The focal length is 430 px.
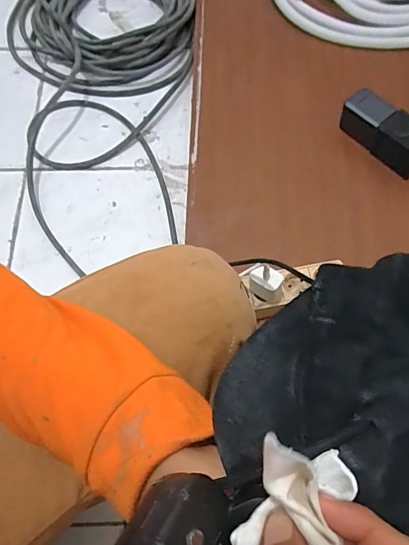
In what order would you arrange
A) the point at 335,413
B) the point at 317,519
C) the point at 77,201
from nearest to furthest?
the point at 317,519 < the point at 335,413 < the point at 77,201

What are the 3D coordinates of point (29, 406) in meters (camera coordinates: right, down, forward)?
(-0.099, 0.081, 0.247)

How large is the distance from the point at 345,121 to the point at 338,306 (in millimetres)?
651

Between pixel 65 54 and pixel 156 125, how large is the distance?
245mm

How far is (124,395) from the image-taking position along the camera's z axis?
22.6 cm

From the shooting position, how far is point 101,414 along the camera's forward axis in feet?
0.726

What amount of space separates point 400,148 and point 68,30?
2.300 ft

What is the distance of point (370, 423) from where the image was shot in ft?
0.540

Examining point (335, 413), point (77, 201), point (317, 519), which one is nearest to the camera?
point (317, 519)

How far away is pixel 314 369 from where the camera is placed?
0.569ft

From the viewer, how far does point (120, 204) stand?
0.822 metres

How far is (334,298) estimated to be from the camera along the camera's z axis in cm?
18.0

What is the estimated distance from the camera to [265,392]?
0.582ft

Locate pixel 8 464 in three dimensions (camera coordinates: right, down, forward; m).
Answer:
(-0.148, 0.152, 0.323)

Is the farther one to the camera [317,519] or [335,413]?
[335,413]

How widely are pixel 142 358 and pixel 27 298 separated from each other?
0.092 metres

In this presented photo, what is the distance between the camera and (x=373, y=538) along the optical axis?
0.461 ft

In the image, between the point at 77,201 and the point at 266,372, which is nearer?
the point at 266,372

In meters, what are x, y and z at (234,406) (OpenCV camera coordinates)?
(0.014, 0.061, 0.178)

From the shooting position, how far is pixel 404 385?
6.71 inches

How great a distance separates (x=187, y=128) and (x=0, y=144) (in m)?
0.352

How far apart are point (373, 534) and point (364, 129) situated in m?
0.699
